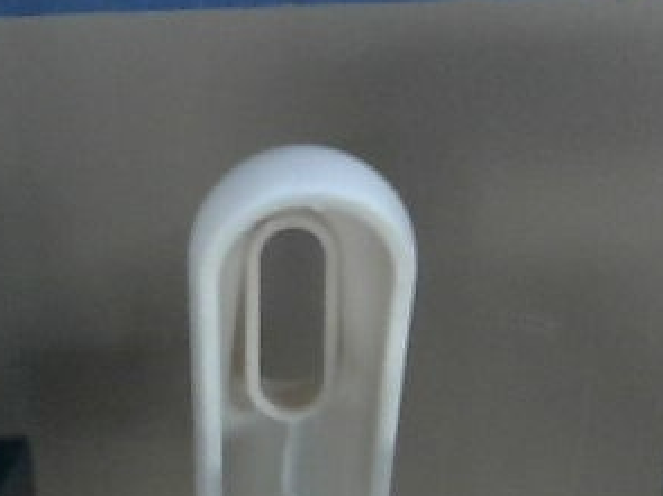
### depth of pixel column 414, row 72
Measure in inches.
8.8

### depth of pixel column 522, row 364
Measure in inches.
9.6

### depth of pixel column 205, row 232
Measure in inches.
8.9

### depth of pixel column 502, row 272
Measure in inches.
9.4

